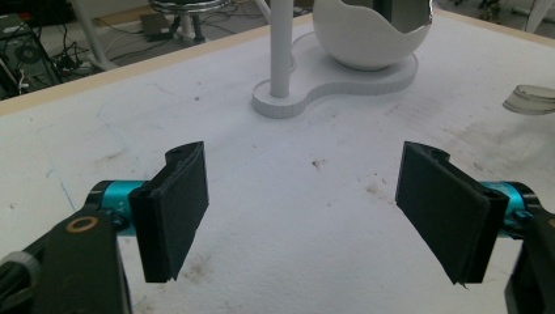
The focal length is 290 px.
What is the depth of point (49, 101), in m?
0.303
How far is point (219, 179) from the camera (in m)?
0.230
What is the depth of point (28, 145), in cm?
25.2
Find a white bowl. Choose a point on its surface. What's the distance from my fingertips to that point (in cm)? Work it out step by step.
Where the fingertips would meet: pixel (301, 175), depth ≈ 11.4 cm
White bowl: pixel (368, 42), depth ≈ 29.5 cm
Ahead = object depth - fingertip depth = 29.5 - 11.4 = 18.1 cm
Right of the fingertips ≈ 8.5 cm
Down from the fingertips ≈ -12.7 cm
Total distance = √(ahead² + right² + down²) = √(18.1² + 8.5² + (-12.7)²) = 23.7 cm
